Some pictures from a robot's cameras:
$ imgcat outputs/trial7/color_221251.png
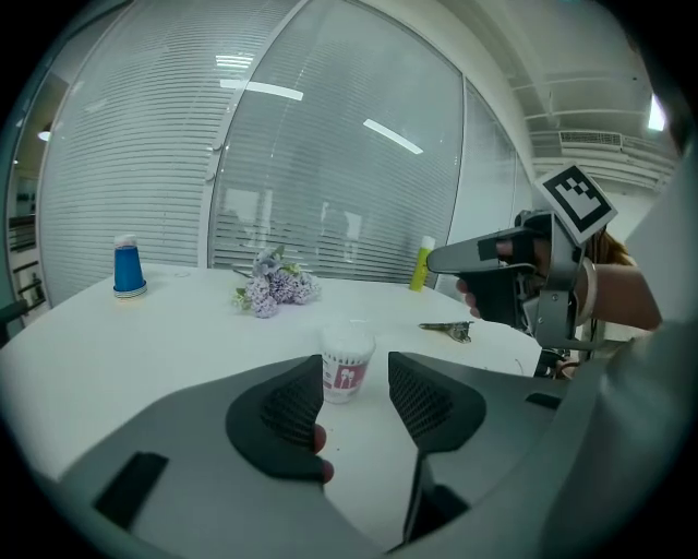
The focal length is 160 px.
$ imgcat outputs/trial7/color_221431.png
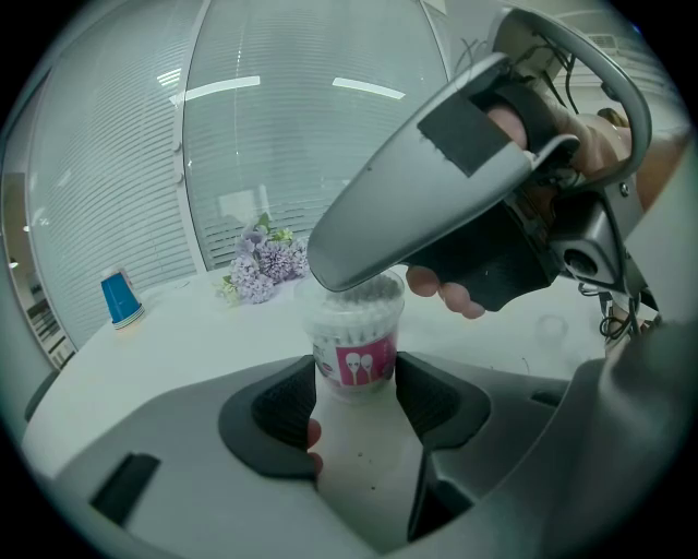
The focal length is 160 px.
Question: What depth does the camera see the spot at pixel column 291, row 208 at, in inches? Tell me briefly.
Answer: 18.1 in, roughly.

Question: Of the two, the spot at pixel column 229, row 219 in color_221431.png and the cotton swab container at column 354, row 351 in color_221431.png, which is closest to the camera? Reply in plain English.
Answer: Looks like the cotton swab container at column 354, row 351 in color_221431.png.

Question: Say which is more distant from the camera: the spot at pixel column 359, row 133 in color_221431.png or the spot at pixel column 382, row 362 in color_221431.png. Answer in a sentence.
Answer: The spot at pixel column 359, row 133 in color_221431.png is deeper.

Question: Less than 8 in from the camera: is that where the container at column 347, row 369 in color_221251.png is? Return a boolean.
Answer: True

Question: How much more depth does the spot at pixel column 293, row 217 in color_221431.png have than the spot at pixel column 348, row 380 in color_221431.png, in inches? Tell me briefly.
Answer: Approximately 16.2 in.

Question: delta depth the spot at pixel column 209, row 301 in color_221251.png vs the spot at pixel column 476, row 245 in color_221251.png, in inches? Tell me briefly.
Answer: Looks like 5.5 in.

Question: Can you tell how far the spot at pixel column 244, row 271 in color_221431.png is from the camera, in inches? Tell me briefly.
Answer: Somewhere near 8.1 in.

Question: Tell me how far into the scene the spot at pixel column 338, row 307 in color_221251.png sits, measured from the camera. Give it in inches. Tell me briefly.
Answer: Somewhere near 15.0 in.

